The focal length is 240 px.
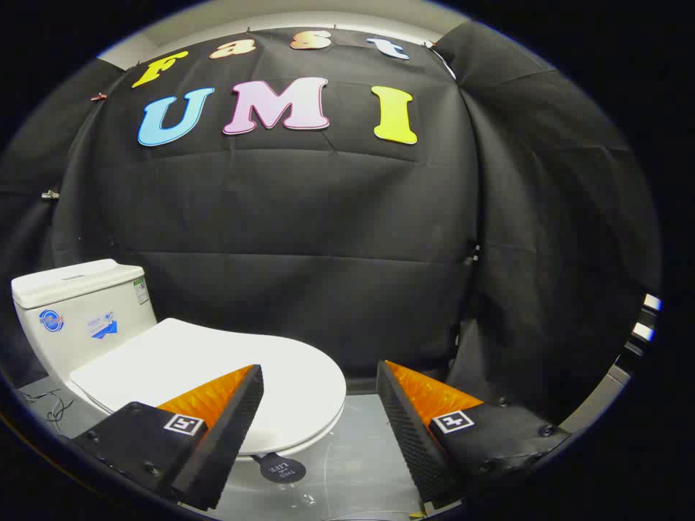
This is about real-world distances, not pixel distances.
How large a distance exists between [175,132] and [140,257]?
553 millimetres

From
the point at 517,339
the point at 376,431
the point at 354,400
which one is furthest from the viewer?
the point at 354,400

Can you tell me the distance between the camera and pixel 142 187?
57.0cm

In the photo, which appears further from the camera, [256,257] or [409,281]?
[409,281]

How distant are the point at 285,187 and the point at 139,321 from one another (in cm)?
61.1

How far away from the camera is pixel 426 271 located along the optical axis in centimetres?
81.5

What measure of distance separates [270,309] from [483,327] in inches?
30.84

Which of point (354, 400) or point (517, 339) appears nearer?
point (517, 339)

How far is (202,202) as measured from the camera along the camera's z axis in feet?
2.096

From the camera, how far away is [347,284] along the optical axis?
2.513 feet

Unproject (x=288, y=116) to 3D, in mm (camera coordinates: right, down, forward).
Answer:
(-184, -575, 655)

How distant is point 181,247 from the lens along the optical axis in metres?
0.635

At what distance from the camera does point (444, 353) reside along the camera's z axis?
90.6 centimetres

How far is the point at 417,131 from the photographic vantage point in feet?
2.435

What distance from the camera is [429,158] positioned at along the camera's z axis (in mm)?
764

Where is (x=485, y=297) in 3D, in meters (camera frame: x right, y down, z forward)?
(0.527, 0.153, 0.782)

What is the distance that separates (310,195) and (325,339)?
0.550 m

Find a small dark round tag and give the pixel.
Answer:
(282, 470)

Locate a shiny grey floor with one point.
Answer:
[360, 463]
